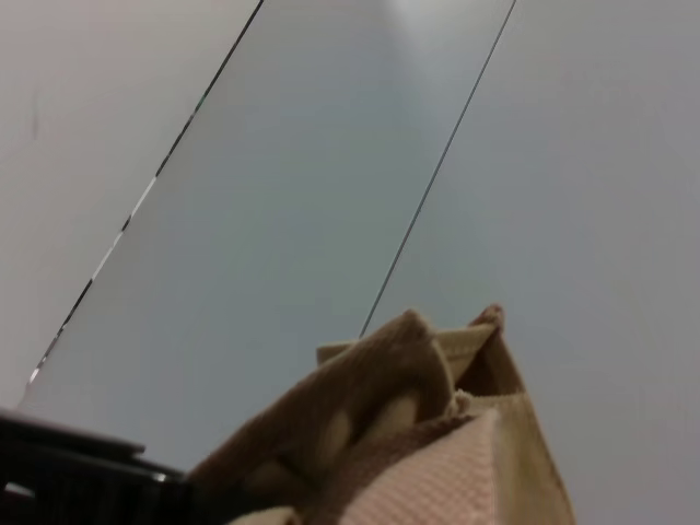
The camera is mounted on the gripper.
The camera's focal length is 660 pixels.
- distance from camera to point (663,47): 25.4 inches
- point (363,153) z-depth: 29.5 inches
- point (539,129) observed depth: 26.1 inches
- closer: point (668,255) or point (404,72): point (668,255)
